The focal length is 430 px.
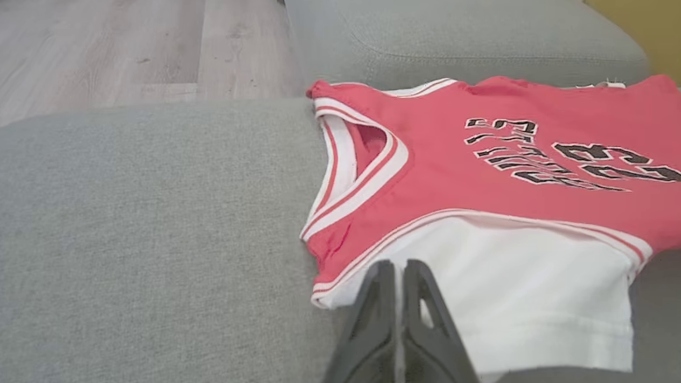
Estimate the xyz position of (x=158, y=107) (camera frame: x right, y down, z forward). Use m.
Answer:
(-0.166, -0.076, 0.426)

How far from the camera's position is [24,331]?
225 mm

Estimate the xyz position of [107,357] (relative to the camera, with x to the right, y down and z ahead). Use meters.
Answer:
(-0.113, 0.080, 0.212)

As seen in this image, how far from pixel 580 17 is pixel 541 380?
769 millimetres

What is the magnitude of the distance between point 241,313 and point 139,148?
18.6 cm

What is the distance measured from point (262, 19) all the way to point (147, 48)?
17.08 inches

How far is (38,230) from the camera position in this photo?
0.283 metres

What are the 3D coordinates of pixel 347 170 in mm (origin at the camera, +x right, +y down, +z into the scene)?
(5, -14, 298)

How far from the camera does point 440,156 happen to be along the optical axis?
1.036 ft

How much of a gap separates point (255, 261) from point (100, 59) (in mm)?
1293

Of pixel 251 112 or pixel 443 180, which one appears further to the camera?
pixel 251 112

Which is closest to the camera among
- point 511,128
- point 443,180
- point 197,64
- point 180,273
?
point 180,273

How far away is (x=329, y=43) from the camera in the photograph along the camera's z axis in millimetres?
744

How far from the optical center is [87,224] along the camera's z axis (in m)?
0.284

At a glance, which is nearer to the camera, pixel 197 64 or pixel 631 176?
pixel 631 176

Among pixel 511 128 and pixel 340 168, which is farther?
pixel 511 128

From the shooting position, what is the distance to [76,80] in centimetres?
121.8

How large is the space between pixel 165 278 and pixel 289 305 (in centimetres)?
7.3

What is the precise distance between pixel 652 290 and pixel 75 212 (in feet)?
1.216

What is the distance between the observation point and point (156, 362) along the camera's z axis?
0.209 m

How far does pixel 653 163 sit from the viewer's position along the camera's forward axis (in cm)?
31.8

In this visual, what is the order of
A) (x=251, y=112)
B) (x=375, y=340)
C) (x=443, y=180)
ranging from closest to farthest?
(x=375, y=340) < (x=443, y=180) < (x=251, y=112)

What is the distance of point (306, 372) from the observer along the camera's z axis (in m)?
0.203
